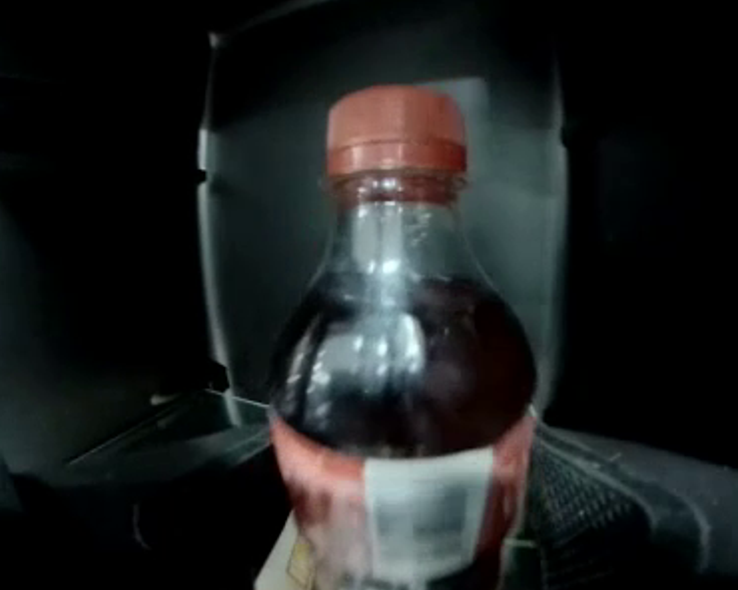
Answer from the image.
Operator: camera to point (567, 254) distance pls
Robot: Maybe 150 millimeters.
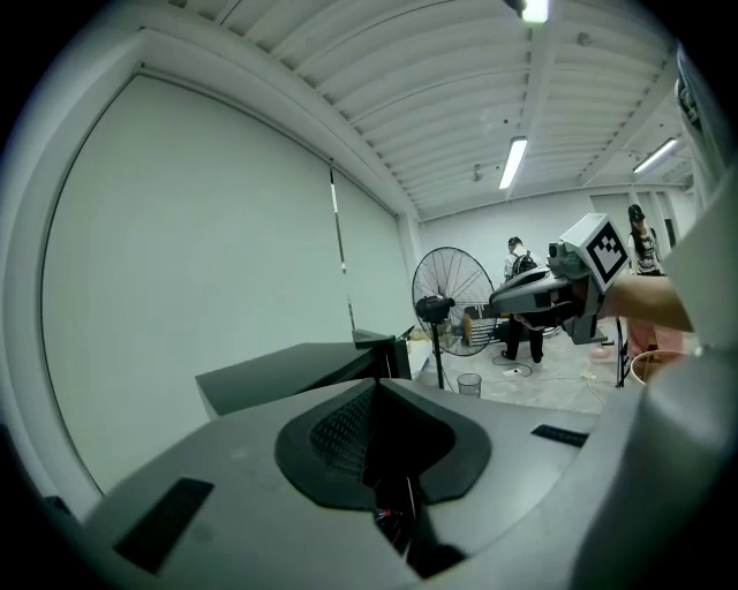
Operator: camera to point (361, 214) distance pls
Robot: Maybe 1766 millimeters.
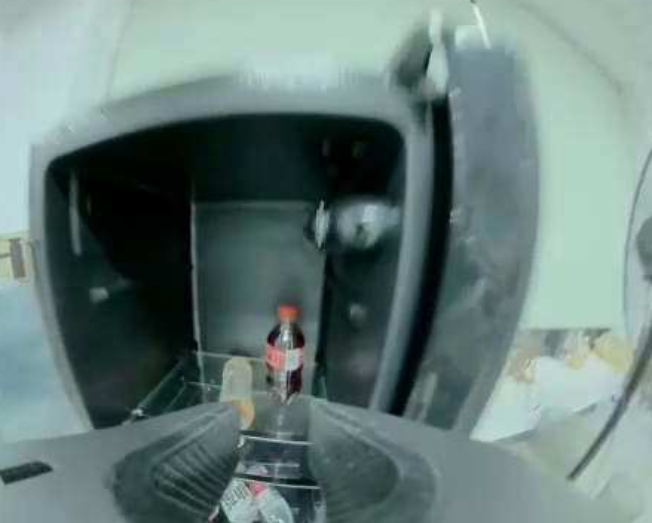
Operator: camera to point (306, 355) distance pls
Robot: Maybe 458 millimeters.
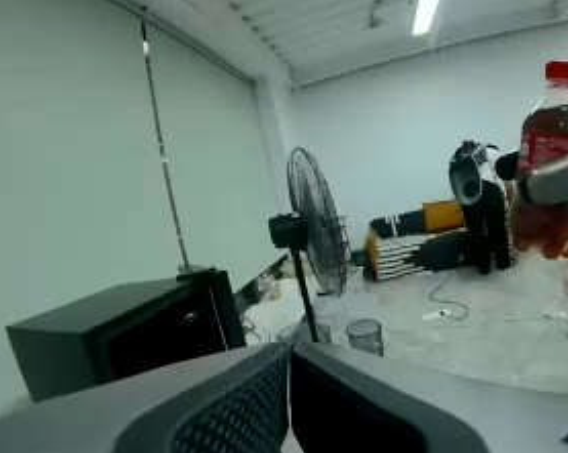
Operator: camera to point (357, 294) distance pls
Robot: Maybe 3121 millimeters.
